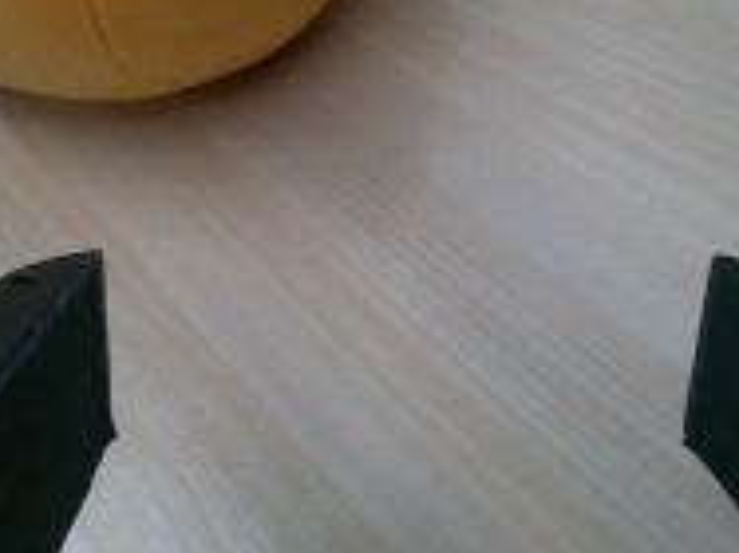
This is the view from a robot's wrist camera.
> What's the depth of point x=456, y=124 in this frame?
Measured from the camera, point x=456, y=124 is 7.6 in away.
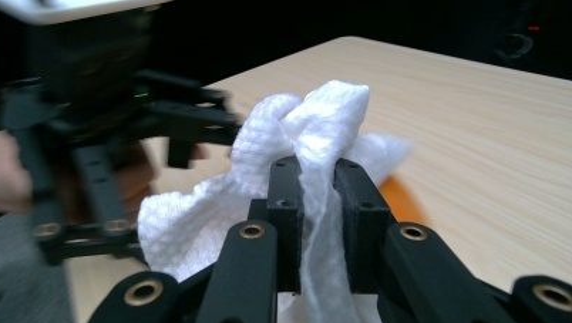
> What's the depth of point x=76, y=157 in this frame?
Measured from the camera, point x=76, y=157 is 5.5 in away.
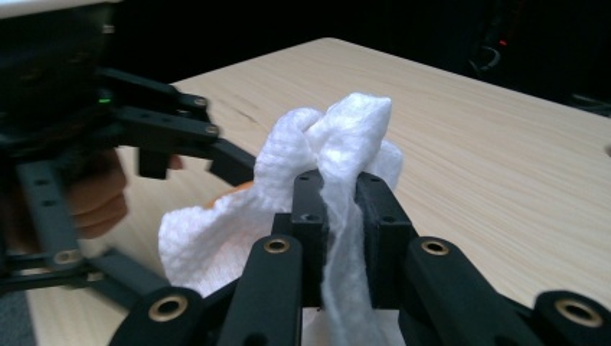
> What's the depth of point x=577, y=16 in this frame?
Measured from the camera, point x=577, y=16 is 52.8 in away.
